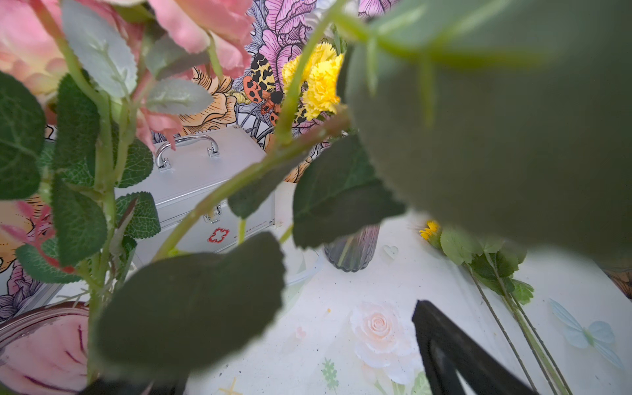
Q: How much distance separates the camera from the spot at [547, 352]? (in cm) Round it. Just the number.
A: 38
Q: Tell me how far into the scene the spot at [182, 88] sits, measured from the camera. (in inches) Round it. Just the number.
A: 4
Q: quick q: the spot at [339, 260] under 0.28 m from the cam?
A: no
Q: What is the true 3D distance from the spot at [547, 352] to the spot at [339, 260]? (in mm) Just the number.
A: 377
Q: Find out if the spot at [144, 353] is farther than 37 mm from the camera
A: yes
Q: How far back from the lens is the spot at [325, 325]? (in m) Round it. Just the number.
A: 0.37
